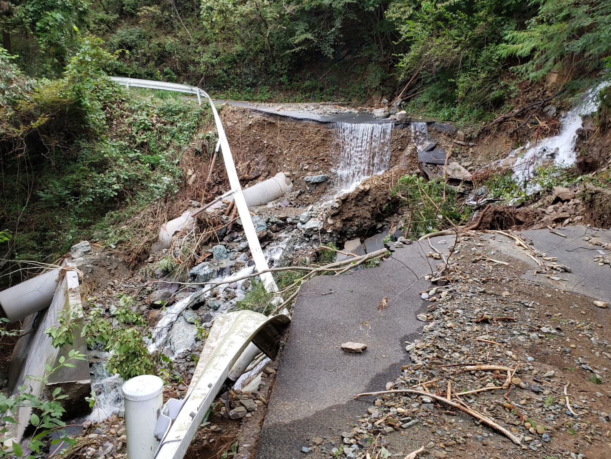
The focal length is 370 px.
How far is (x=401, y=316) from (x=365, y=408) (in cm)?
118

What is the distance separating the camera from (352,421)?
2.40 m

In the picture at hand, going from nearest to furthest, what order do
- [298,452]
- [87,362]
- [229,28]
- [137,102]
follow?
[298,452]
[87,362]
[137,102]
[229,28]

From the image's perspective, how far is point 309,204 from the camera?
9.88 m

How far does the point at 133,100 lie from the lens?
10367 millimetres

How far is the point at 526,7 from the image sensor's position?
9.61 metres

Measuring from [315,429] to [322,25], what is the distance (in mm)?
16317

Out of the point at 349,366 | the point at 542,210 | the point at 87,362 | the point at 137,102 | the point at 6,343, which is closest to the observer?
the point at 349,366

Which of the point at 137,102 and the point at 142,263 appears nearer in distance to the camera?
the point at 142,263

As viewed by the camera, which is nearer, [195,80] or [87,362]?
[87,362]

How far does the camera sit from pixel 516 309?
342 cm

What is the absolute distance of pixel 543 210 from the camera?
5984 mm

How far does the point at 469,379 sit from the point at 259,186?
7585mm

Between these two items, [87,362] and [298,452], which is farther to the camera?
[87,362]

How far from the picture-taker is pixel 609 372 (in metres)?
2.69

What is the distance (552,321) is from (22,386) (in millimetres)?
3976

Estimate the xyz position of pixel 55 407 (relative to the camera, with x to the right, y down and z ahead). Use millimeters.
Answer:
(-1405, 998, 2096)

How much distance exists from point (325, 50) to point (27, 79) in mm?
11100

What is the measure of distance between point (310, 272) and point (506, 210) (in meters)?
3.93

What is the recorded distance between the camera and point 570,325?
3.18 m

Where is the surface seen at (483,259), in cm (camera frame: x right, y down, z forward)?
(212, 36, 434)

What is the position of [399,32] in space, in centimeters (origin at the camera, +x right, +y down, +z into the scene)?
(369, -772, 1434)

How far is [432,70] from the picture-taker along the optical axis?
467 inches
